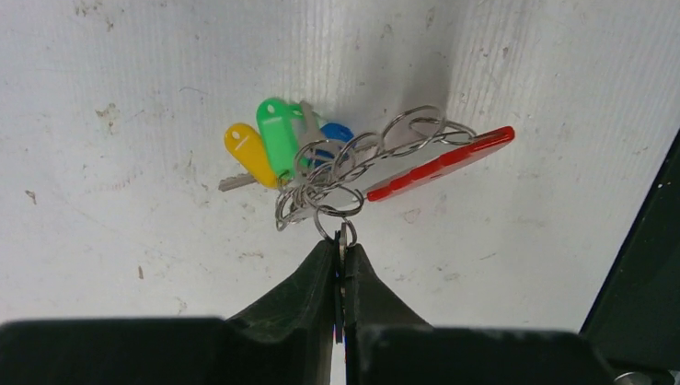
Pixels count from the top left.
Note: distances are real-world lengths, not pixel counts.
distance from point (x=459, y=18) to point (x=510, y=297) is roughly 8 inches
distance from point (x=209, y=62) to point (x=133, y=86) is roughly 2 inches
distance from point (x=439, y=185) to point (x=338, y=108) is roughly 3 inches
In camera coordinates, point (x=459, y=18) has a depth of 8 inches.
As far as I can tell, point (x=439, y=185) is 10 inches from the camera.
The distance between the lens and point (x=209, y=62) is 9 inches.
In this image, the depth of point (x=510, y=297) is roughly 11 inches.
